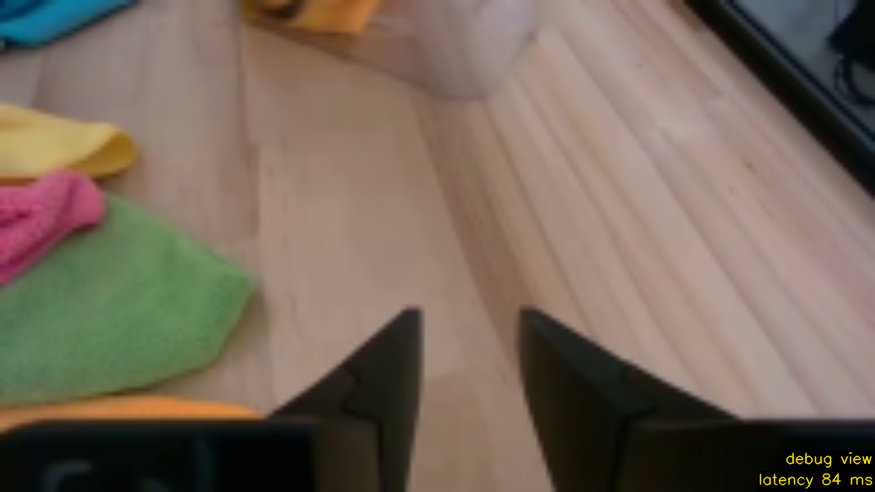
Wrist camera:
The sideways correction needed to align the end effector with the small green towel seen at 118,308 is 15.4 centimetres left.
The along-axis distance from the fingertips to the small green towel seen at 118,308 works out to 8.0 centimetres.
